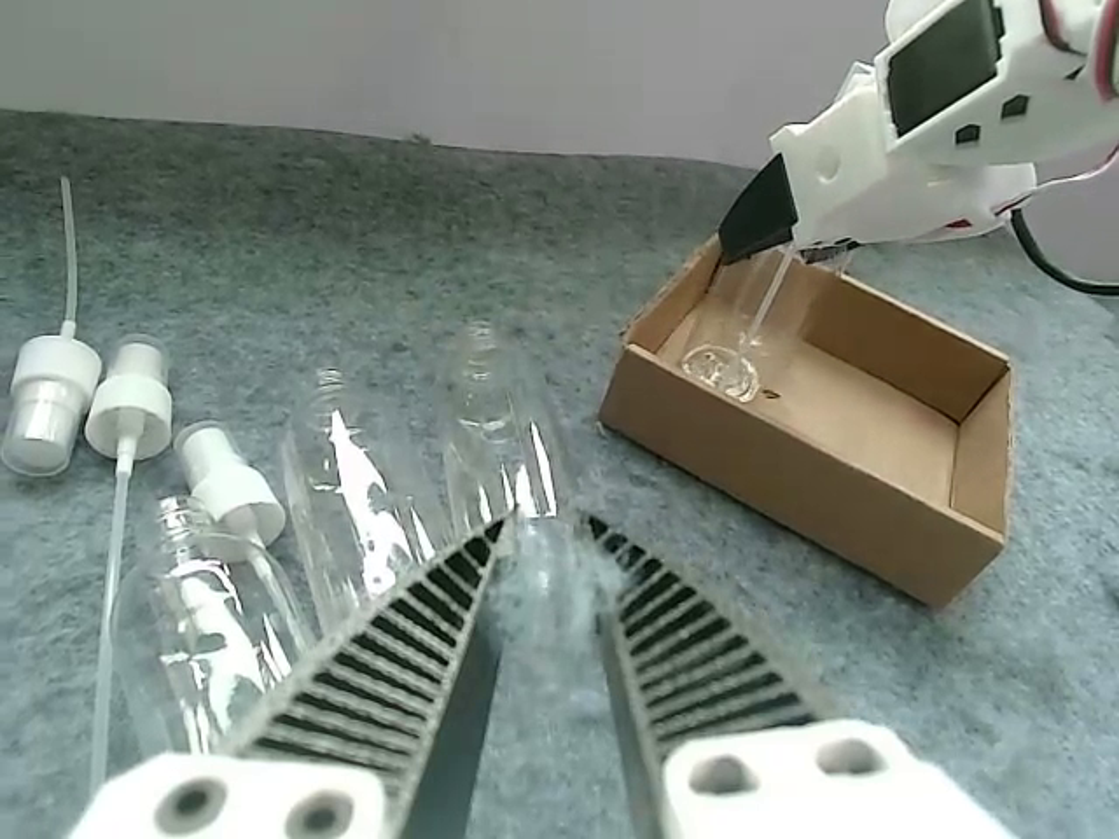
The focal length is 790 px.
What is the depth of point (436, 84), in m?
0.45
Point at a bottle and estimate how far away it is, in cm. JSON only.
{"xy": [207, 624], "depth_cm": 21.5}
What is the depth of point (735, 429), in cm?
29.5
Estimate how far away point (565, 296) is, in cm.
39.1
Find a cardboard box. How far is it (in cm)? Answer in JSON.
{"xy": [871, 450], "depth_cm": 36.5}
